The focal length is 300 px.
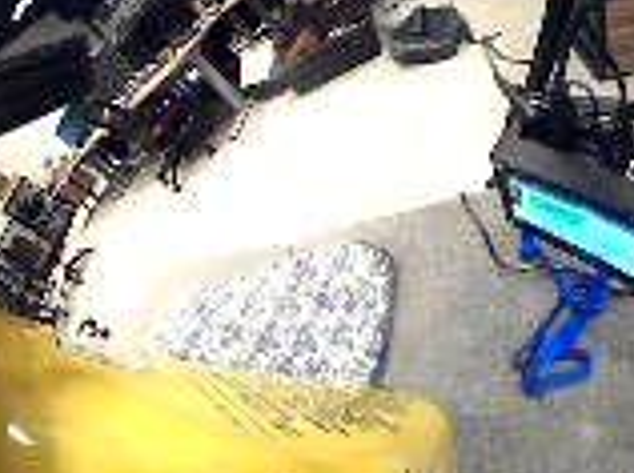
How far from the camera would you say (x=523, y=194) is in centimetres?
17.9

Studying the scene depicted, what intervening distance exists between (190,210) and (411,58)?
5.064ft

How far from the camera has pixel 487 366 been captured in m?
0.208

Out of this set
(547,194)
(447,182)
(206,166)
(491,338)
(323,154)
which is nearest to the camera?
(547,194)

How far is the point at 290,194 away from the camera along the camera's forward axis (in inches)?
52.03

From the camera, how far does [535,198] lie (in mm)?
171

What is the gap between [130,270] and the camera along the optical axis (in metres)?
1.977

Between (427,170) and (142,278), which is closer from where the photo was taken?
(427,170)

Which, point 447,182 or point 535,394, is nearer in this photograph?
point 535,394

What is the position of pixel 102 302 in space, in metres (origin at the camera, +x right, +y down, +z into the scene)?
(-1.648, 0.563, 2.026)

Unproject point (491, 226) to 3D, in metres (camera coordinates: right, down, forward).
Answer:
(0.158, -0.006, 0.253)

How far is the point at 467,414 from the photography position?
7.84 inches

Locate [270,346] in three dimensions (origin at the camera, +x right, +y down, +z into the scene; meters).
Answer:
(-0.046, 0.114, 0.304)

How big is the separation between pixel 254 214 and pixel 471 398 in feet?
4.244

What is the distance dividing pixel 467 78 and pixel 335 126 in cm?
62.7

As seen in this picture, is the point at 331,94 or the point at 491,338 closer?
the point at 491,338

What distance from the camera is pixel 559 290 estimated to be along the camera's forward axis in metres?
0.192

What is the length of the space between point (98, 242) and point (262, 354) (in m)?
3.337

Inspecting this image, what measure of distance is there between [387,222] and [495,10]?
1534 mm

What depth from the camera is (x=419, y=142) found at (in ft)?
3.364

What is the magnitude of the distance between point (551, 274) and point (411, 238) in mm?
134

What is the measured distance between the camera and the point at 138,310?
5.432 ft

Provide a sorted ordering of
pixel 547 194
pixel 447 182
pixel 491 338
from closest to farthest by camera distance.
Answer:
pixel 547 194
pixel 491 338
pixel 447 182
